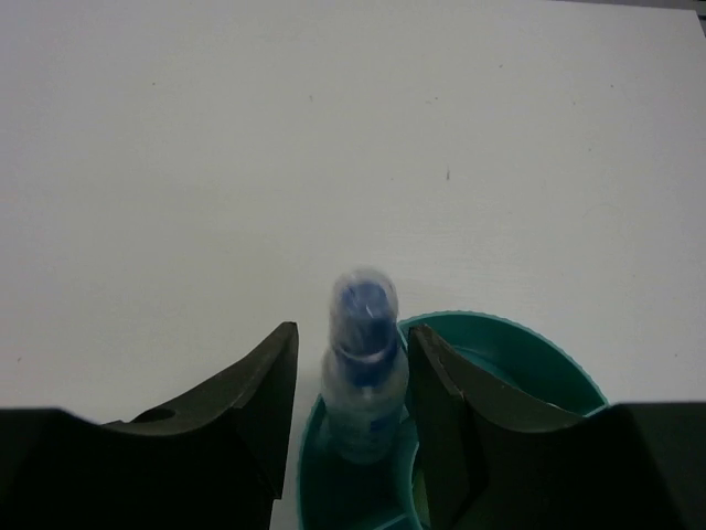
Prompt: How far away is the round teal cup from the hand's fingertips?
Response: 11.0cm

